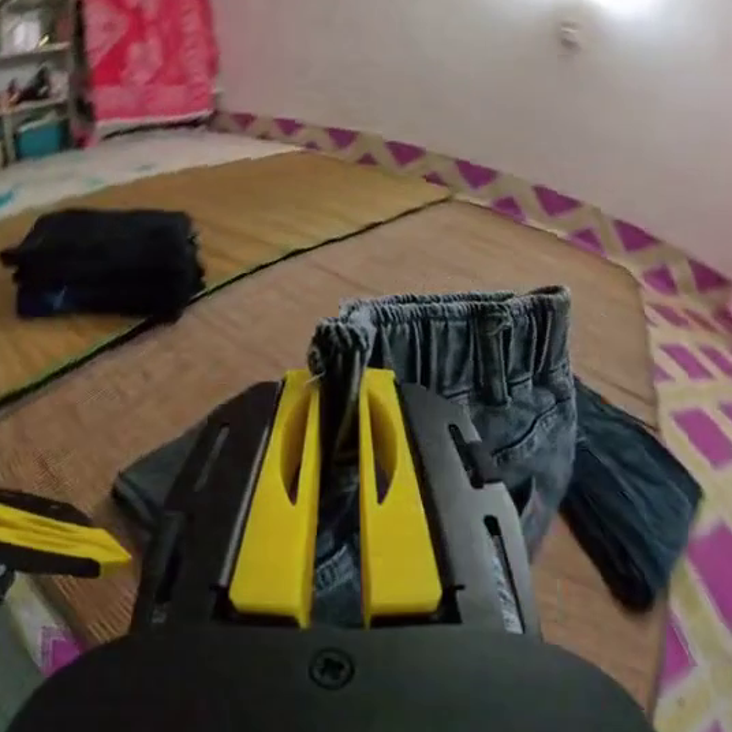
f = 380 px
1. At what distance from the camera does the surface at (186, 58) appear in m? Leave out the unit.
2.02
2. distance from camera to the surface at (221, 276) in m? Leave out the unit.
0.81
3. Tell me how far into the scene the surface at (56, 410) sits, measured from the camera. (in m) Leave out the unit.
0.43
